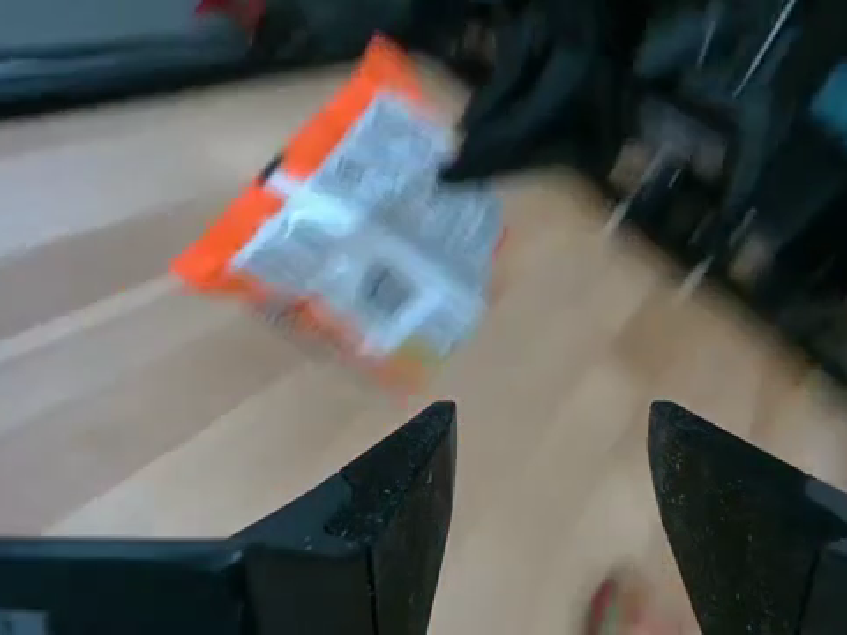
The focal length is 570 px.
Distance, please: fingertips to the held packet at (352,221).
[A] 71 mm
[B] 16 mm
[C] 33 mm
[D] 153 mm
Answer:
D
